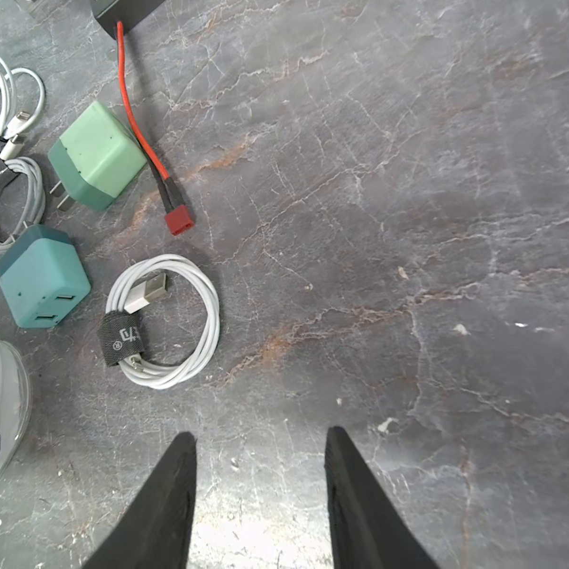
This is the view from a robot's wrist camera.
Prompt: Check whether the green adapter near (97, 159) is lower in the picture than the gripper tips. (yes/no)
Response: No.

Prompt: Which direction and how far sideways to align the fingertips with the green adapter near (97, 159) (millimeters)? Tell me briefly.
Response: Maybe 90mm left.

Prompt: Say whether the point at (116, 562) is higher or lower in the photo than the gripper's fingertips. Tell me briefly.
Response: The point at (116, 562) is lower in the photo.

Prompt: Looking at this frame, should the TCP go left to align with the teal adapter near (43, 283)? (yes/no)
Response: yes

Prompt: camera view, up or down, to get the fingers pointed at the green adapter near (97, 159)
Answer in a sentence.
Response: Move the hand up.

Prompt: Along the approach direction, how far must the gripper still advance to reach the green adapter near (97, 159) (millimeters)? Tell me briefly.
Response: Around 124mm to go.

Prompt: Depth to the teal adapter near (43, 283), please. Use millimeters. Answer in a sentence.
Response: That's 180mm.

